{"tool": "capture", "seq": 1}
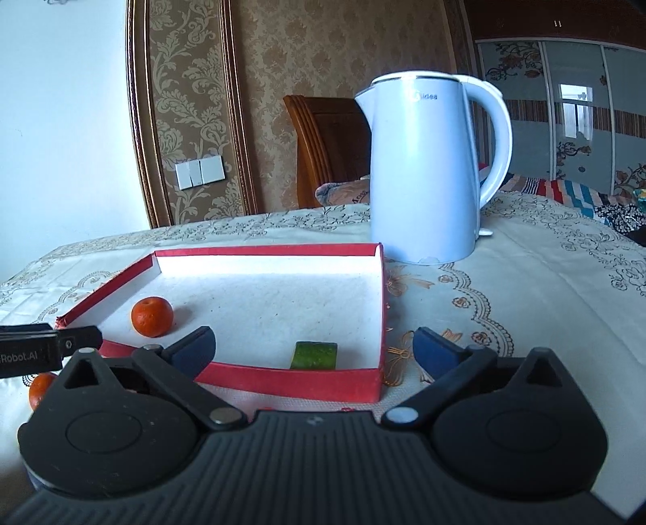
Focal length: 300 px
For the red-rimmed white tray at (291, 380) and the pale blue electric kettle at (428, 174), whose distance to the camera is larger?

the pale blue electric kettle

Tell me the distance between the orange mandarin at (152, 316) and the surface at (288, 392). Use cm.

15.7cm

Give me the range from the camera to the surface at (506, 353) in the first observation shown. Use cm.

18.9cm

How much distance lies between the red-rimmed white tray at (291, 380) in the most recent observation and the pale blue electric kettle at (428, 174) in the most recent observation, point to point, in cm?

27.4cm

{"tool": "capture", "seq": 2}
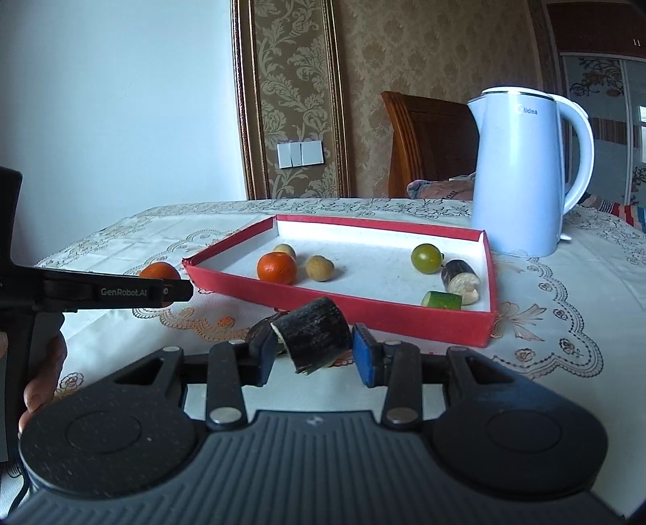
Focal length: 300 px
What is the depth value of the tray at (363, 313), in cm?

24.1cm

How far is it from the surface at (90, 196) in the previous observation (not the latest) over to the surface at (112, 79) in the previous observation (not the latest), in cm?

41.7cm

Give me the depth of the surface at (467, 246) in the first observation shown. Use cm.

35.5cm

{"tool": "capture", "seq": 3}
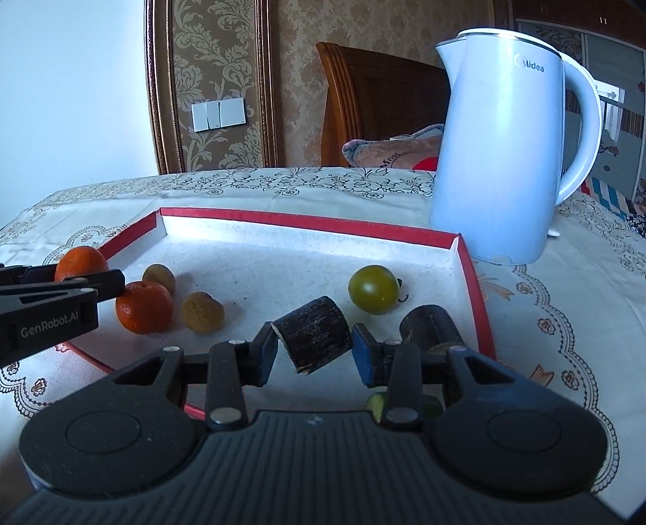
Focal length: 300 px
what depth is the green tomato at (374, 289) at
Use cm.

19.6cm

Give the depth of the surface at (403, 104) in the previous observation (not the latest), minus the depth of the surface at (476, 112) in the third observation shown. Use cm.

95.2cm

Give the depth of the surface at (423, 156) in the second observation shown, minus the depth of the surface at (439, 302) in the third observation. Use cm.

101.4cm

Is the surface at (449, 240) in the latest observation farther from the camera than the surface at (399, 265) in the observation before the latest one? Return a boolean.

false

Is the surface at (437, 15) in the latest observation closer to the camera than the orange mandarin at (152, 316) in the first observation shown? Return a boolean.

false

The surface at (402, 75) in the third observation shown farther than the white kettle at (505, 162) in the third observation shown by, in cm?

98.0cm

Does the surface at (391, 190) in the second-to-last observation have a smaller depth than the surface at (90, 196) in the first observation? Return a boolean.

false

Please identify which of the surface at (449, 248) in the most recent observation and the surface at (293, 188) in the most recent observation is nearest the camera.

the surface at (449, 248) in the most recent observation

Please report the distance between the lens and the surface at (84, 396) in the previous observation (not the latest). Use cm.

5.1cm

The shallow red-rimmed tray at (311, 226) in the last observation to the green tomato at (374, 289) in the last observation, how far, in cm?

10.3cm

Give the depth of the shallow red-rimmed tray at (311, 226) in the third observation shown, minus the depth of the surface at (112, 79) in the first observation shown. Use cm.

-44.3cm

